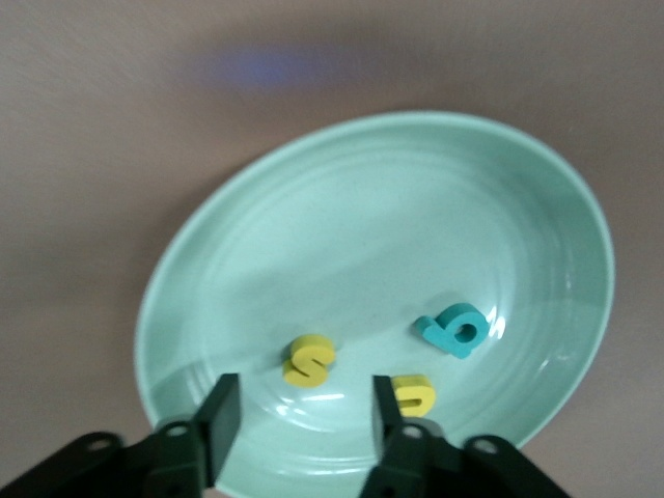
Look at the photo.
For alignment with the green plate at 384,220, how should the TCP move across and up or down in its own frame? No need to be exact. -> 31 mm to the right, 71 mm up
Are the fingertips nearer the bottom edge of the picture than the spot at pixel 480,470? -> no
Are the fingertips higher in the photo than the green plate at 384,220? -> no
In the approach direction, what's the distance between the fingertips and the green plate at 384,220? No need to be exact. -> 9 mm
